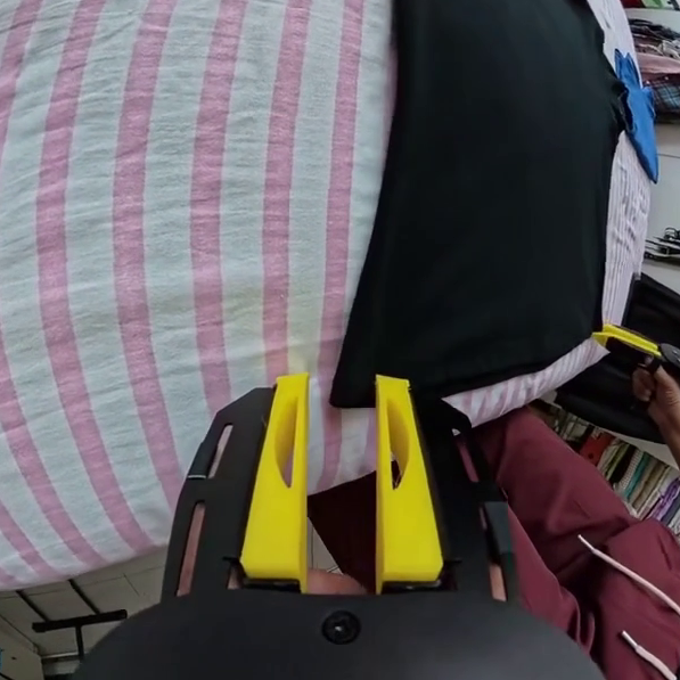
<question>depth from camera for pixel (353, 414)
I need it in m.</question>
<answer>Roughly 0.213 m.</answer>
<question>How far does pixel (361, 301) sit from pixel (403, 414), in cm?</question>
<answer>Roughly 9.8 cm.</answer>
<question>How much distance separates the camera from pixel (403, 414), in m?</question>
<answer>Roughly 0.101 m.</answer>
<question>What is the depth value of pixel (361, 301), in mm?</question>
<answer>Roughly 188 mm.</answer>
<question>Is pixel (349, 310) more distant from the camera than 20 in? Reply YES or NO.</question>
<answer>NO.</answer>
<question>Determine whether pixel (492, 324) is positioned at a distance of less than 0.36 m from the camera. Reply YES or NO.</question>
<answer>YES.</answer>
